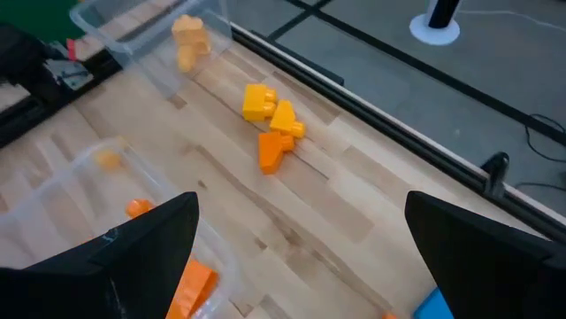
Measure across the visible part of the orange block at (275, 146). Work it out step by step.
Actual size ≈ 6.4 cm
Edges: (275, 131), (277, 169)
Size in pixels = √((277 - 275)² + (169 - 131)²) = 38 px
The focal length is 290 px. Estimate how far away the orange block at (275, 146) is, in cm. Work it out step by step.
Depth = focal length · actual size / size in pixels = 290 · 6.4 / 38 = 48.8 cm
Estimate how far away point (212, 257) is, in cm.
42.4
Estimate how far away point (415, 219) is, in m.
0.102
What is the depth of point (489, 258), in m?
0.071
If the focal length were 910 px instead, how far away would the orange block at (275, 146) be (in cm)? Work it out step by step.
Depth = focal length · actual size / size in pixels = 910 · 6.4 / 38 = 153.3 cm
